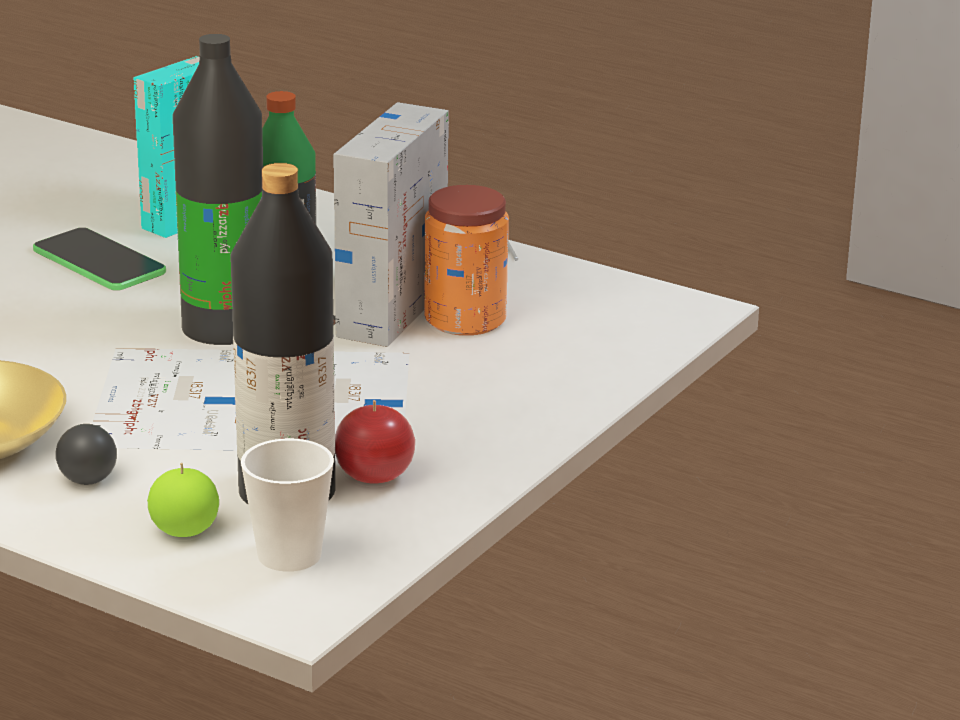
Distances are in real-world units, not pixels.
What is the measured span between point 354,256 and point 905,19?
1787 mm

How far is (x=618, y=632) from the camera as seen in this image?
314.6cm

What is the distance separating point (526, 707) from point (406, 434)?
0.929 meters

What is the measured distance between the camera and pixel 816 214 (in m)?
4.421

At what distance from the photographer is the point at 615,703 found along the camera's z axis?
9.842 ft

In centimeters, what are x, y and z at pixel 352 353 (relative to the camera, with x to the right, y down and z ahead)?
(-12.9, -0.7, 240.5)

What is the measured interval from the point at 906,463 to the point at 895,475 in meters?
0.044

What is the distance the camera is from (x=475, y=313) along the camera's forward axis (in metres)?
2.430

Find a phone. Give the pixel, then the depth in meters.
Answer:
[99,258], 2.584 meters

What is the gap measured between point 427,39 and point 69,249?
2752 millimetres

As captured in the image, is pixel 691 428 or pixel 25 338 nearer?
pixel 25 338

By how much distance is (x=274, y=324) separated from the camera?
6.676ft

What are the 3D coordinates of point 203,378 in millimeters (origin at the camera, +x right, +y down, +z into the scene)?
(-273, 18, 2350)

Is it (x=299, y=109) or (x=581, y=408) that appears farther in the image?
(x=299, y=109)

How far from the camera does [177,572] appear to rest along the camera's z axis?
79.79 inches

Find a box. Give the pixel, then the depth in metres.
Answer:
(385, 220), 2.357 metres

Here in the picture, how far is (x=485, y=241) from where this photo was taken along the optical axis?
2.398 m

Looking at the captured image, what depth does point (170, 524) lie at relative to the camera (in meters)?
2.052

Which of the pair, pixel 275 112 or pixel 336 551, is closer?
pixel 336 551
